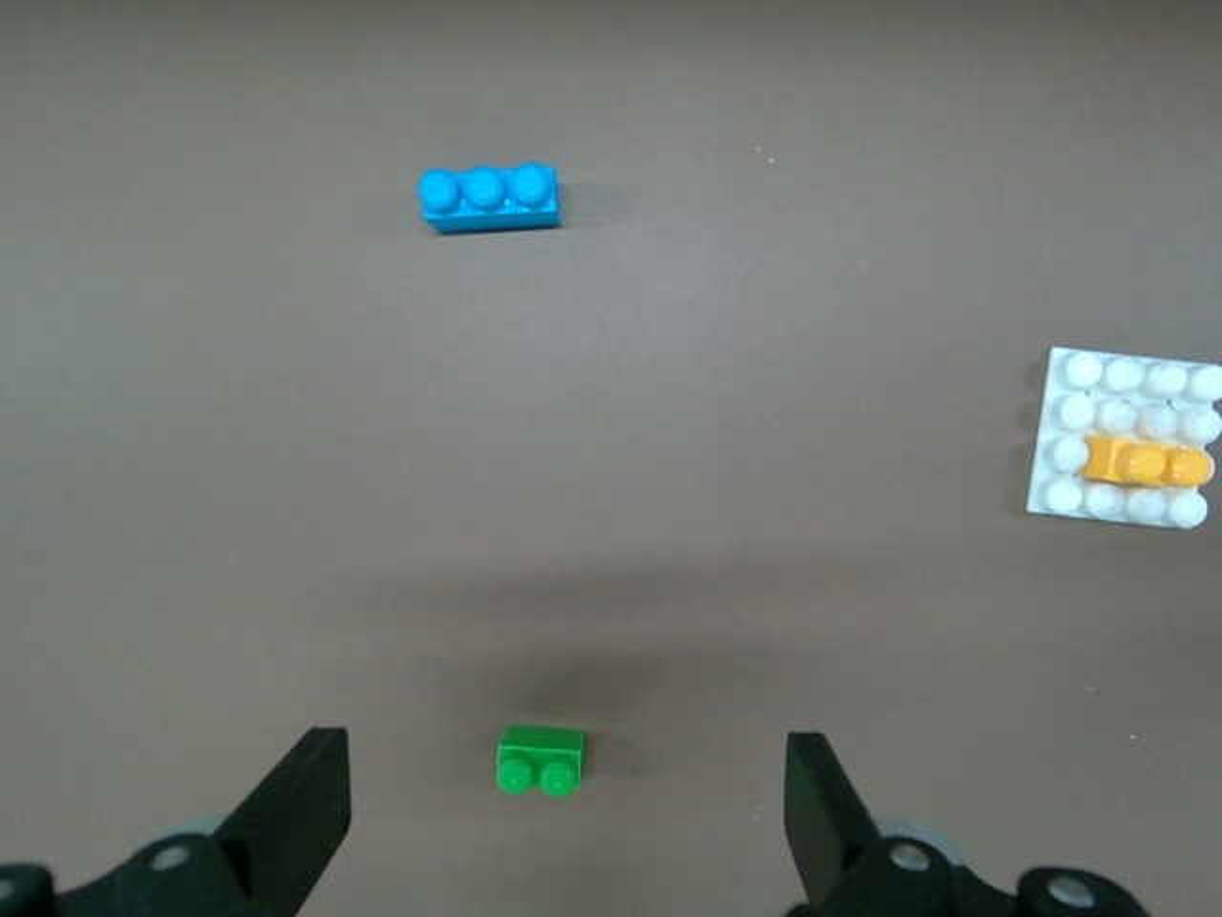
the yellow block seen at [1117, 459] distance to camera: 52.7 cm
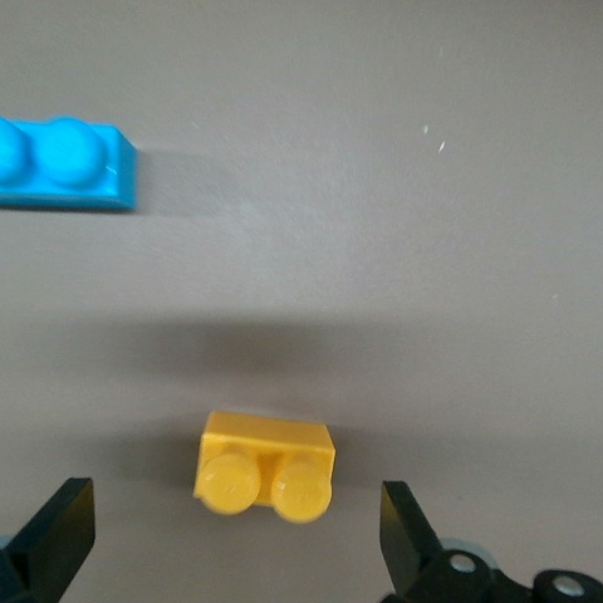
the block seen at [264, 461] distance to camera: 23.2 cm
